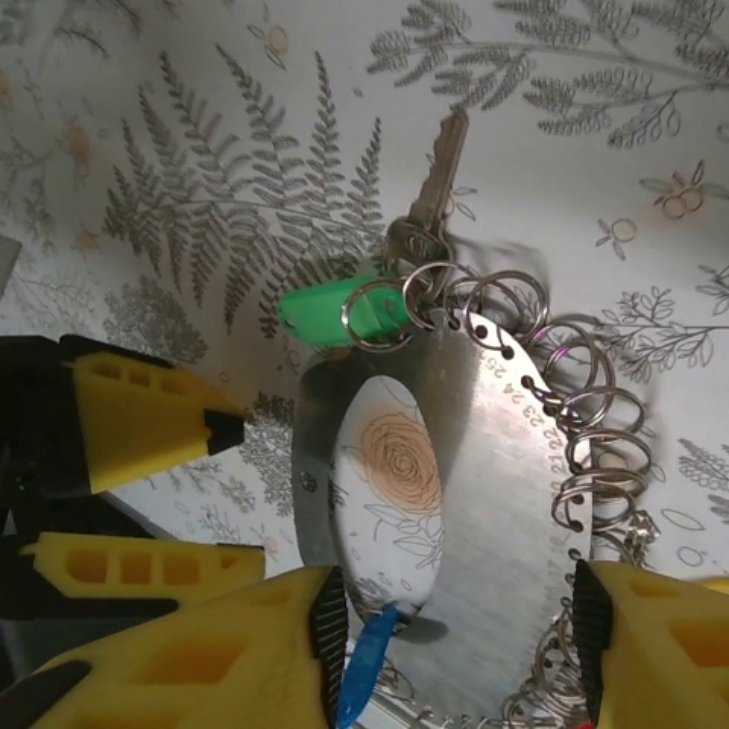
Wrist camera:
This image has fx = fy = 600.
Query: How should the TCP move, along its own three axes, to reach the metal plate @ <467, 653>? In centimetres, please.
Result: 0.5 centimetres to the right, then 12.1 centimetres down, then 8.6 centimetres forward
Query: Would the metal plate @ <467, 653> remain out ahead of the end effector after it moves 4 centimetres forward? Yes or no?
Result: Yes
